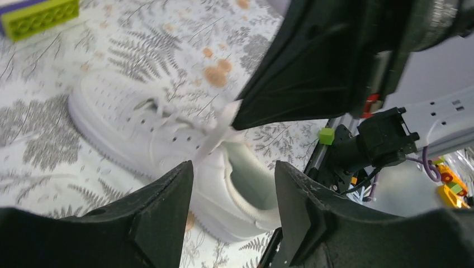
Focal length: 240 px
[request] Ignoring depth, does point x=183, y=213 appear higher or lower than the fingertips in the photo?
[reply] Lower.
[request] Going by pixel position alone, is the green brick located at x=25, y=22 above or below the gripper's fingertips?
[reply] Above.
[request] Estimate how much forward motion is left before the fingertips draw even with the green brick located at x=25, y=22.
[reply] 203 millimetres.
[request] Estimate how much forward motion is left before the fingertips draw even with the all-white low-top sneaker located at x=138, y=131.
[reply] 80 millimetres.
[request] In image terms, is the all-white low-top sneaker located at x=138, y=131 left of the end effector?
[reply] Yes.
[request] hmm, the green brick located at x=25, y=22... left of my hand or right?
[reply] Left.
